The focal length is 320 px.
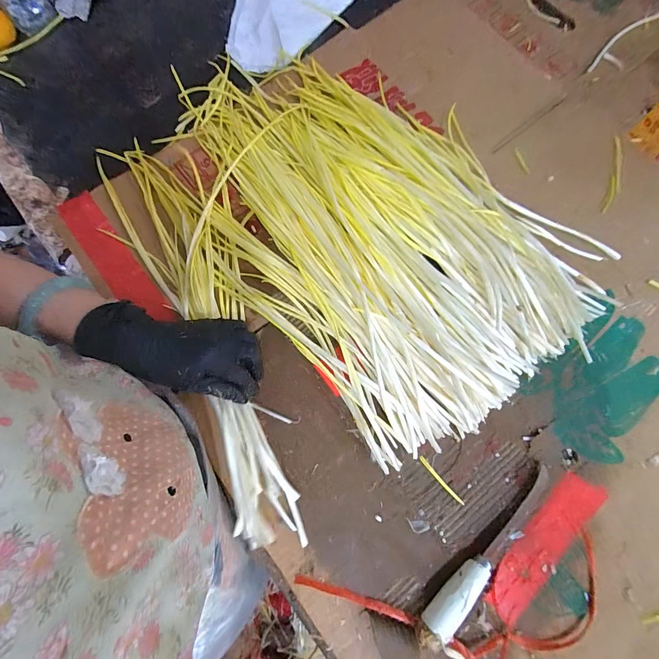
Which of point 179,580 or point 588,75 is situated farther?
point 588,75

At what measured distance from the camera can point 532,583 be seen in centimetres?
32.5

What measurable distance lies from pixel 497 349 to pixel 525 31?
484 mm

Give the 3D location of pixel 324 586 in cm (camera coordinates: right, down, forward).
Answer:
(-0.5, 25.5, 31.9)

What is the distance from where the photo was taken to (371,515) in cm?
34.0

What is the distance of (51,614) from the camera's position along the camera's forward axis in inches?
5.20

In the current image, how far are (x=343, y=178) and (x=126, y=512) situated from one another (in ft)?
1.309

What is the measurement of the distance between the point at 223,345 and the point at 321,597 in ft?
0.883

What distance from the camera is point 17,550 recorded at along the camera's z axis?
132mm

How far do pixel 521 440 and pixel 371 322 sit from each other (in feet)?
0.690

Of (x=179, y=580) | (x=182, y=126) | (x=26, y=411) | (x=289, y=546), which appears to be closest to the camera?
(x=26, y=411)

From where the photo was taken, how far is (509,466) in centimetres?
35.3

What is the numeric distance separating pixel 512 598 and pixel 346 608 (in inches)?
6.55

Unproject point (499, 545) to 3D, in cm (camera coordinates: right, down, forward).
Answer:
(17.5, 22.2, 33.2)

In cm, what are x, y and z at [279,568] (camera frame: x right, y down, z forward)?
(-5.1, 24.4, 32.9)

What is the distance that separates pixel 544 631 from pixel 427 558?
0.125 metres

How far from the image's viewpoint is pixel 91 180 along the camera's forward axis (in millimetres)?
437

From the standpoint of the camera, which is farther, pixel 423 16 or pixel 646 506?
pixel 423 16

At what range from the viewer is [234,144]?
0.427 metres

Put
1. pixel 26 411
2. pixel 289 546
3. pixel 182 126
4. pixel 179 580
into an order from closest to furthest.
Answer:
1. pixel 26 411
2. pixel 179 580
3. pixel 289 546
4. pixel 182 126

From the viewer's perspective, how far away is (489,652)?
308 millimetres

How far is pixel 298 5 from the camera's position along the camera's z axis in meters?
0.509

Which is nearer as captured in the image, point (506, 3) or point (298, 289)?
point (298, 289)
